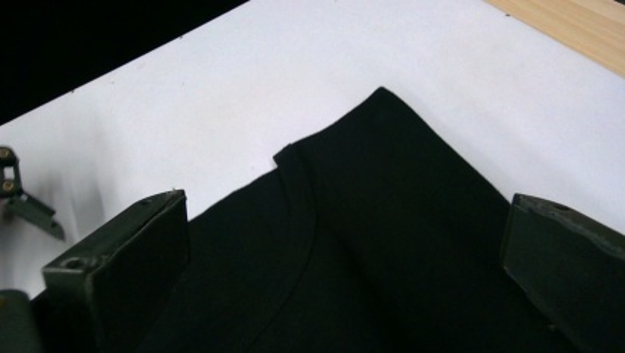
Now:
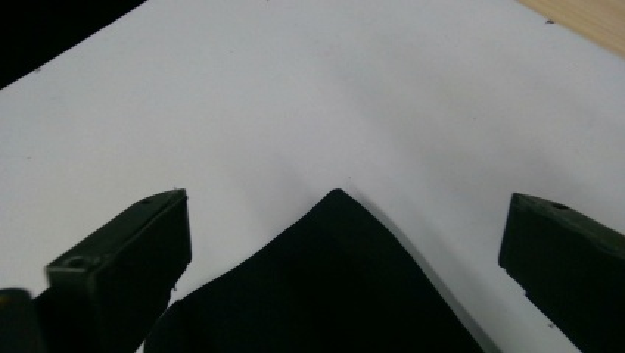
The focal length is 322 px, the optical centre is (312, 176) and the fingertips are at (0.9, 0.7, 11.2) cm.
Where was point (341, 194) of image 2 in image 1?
[384, 91]
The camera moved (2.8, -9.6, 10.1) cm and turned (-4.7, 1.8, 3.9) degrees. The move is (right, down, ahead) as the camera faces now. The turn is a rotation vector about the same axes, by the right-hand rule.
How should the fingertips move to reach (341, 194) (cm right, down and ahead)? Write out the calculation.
Same point in image 1: (384, 91)
Lens distortion: small
Corrected for the turn = (384, 91) rotated by (4.7, -1.8, -3.9) degrees = (368, 58)
Parallax in y = 58 - 194 = -136 px
Pixels from centre = 58 - 176 = -118 px
Depth = (focal length × move down - pixels from centre × move ahead) / parallax = (322 × (-9.6) - (-118) × 10.1) / (-136) = (-3091.2 - (-1191.8)) / (-136) = -1899.4 / (-136) = 14.0 cm
Right of the camera = (x - centre x) × depth / focal length = (341 - 312) × 14.0 / 322 = 1.3 cm
Down from the camera = (y - centre y) × depth / focal length = (194 - 176) × 14.0 / 322 = 0.8 cm
Offset = (right, down, depth) - fingertips = (1.3, 0.8, 14.0) - (0.9, 0.7, 11.2) = (0.4, 0.1, 2.8) cm
Between the fingers? no
